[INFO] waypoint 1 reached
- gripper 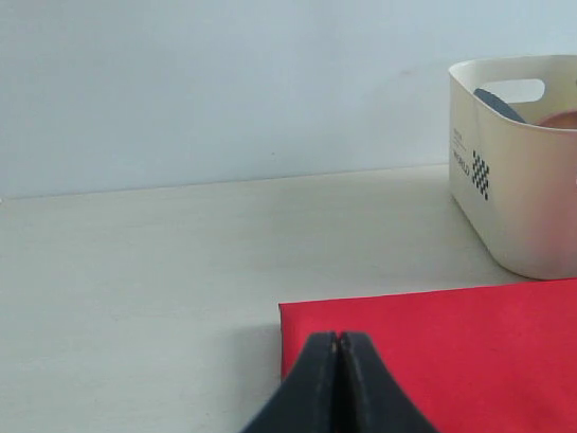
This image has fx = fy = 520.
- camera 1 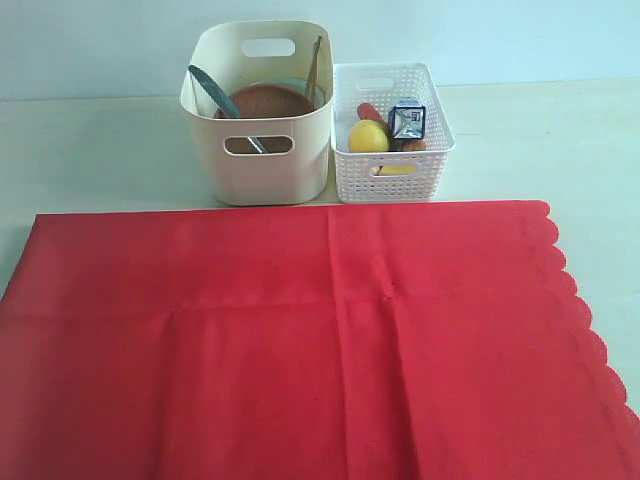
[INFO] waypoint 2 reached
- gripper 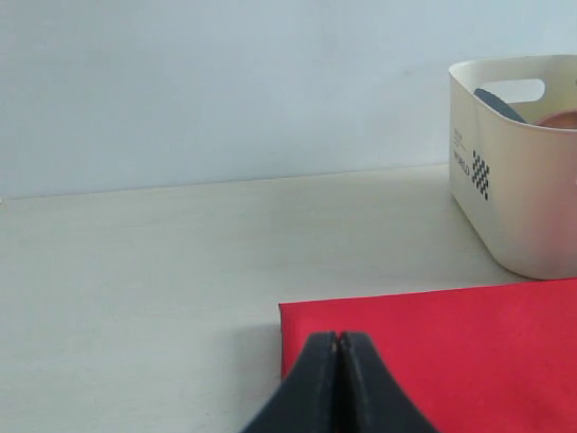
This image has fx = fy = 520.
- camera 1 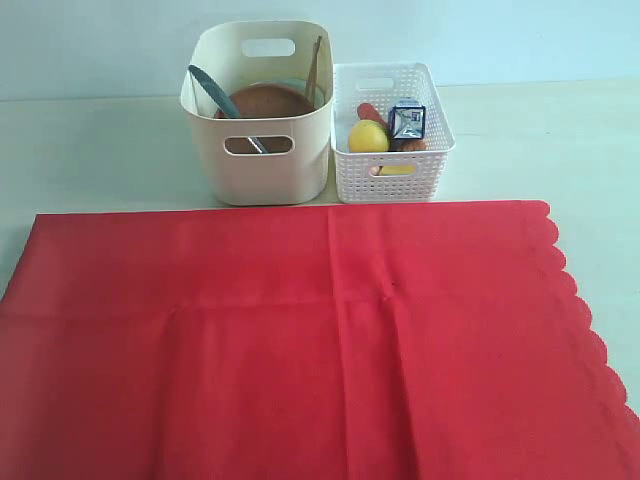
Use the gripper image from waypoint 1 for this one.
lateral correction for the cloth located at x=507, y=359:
right
